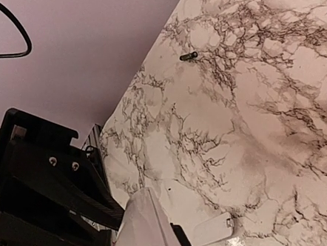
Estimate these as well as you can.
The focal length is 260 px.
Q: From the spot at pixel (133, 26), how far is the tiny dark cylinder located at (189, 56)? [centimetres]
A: Best guess: 28 centimetres.
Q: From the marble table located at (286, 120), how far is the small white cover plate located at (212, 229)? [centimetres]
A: Best guess: 14 centimetres.
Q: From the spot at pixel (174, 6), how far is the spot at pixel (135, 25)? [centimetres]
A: Best guess: 12 centimetres.
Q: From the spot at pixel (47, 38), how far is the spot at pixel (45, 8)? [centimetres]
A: Best guess: 8 centimetres.
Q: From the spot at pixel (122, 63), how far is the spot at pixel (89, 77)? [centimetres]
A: Best guess: 10 centimetres.
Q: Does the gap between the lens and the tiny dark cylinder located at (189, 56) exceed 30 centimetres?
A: yes
